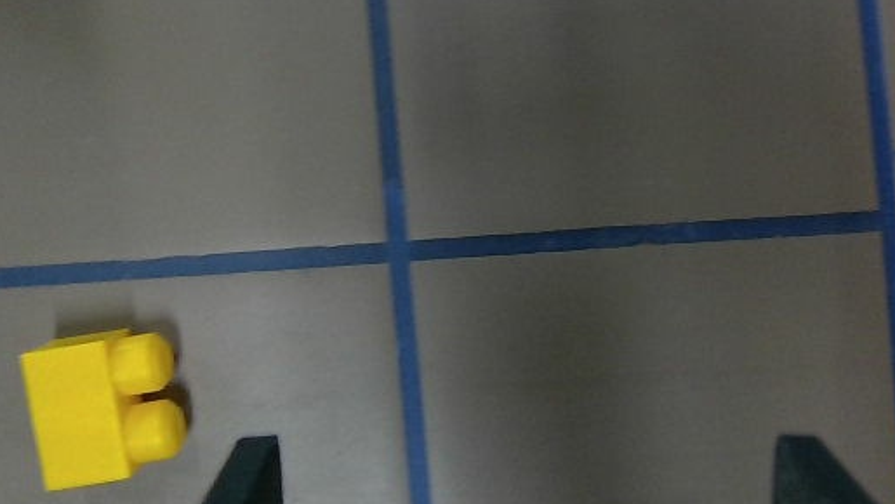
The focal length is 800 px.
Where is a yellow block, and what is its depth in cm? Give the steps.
Location: (96, 430)
Opposite edges: (92, 335), (118, 478)
Size in pixels = √((118 − 92)² + (478 − 335)²) = 145 px
Actual size ≈ 6.4 cm
Depth = focal length × actual size ÷ size in pixels = 800 × 6.4 ÷ 145 = 35.3 cm
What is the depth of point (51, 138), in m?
0.372
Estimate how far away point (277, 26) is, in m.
0.374
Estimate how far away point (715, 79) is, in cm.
37.7
